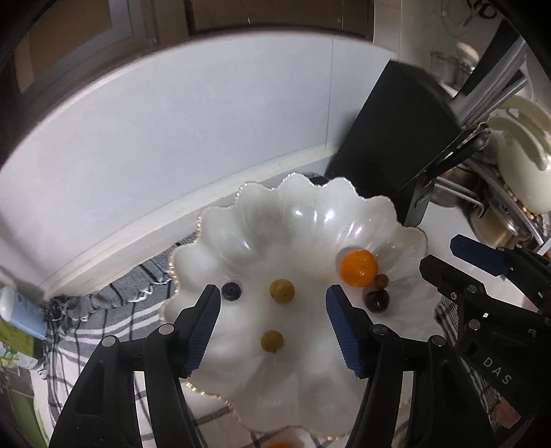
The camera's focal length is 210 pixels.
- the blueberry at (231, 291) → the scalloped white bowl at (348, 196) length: 184 mm
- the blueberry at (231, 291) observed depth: 230 mm
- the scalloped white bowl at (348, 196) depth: 258 mm
